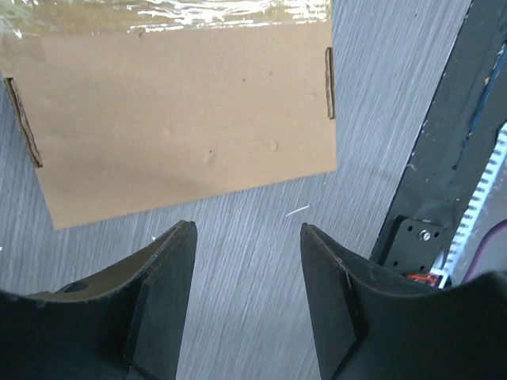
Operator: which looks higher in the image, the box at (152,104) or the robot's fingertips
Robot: the box at (152,104)
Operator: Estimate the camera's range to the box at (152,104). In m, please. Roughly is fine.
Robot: 0.19
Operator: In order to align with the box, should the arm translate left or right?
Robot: left
